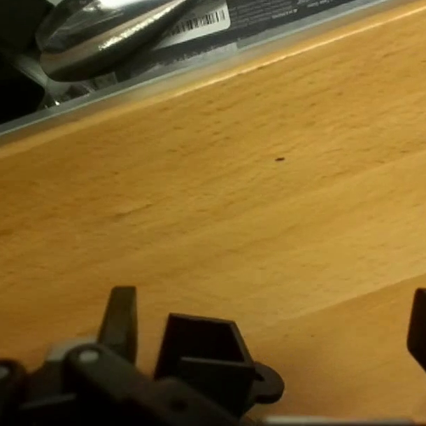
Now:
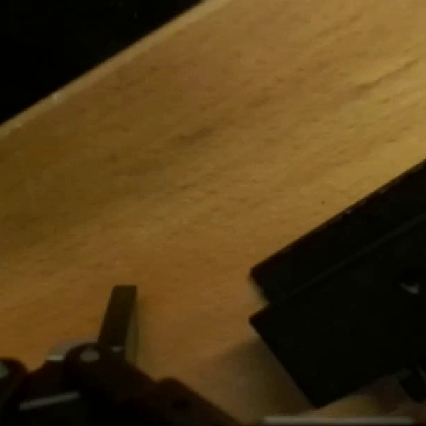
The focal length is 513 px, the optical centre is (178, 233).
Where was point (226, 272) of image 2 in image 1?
[18, 328]
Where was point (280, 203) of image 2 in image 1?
[60, 283]
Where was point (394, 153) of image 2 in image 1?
[137, 257]
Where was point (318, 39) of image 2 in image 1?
[91, 182]
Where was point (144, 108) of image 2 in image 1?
out of view
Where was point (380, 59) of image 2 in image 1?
[130, 200]
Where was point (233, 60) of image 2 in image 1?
[30, 187]
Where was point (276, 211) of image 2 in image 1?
[57, 288]
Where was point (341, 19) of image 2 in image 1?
[107, 172]
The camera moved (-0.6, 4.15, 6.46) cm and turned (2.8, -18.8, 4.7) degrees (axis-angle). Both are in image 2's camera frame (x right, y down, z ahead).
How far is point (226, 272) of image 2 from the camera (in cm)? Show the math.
In image 1: (18, 328)
Lens distortion: small
Without the rotation = (18, 328) rotated by (-2.8, 18.8, -4.7) degrees = (199, 355)
Shift in y = 355 - 272 = 83 px
Pixels from centre = 355 - 233 = 122 px
Depth = (focal length × move down - pixels from centre × move ahead) / shift = (513 × 4.15 - 122 × 6.46) / 83 = (2128.95 - 788.12) / 83 = 1340.83 / 83 = 16.2 cm
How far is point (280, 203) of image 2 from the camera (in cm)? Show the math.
In image 1: (60, 283)
Lens distortion: small
Without the rotation = (60, 283) rotated by (-2.8, 18.8, -4.7) degrees = (236, 310)
Shift in y = 310 - 203 = 107 px
Pixels from centre = 310 - 233 = 77 px
Depth = (focal length × move down - pixels from centre × move ahead) / shift = (513 × 4.15 - 77 × 6.46) / 107 = (2128.95 - 497.42) / 107 = 1631.53 / 107 = 15.2 cm
